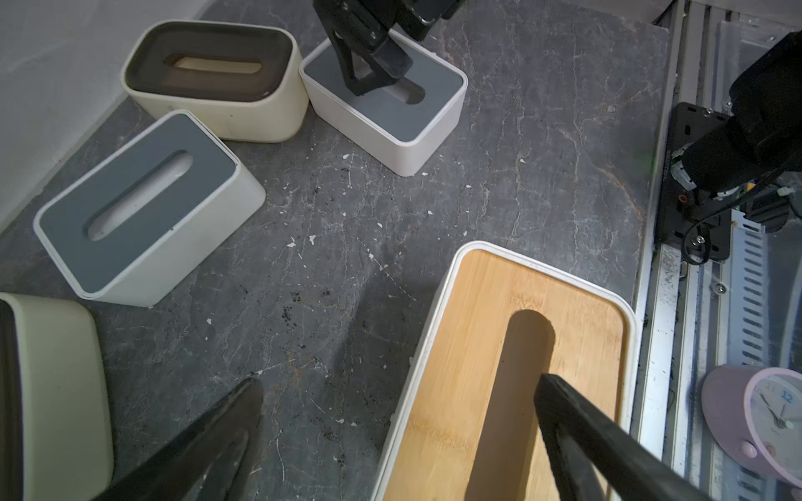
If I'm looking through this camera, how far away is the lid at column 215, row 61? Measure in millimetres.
~341 millimetres.

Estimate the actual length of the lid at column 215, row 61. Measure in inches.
~7.3 inches.

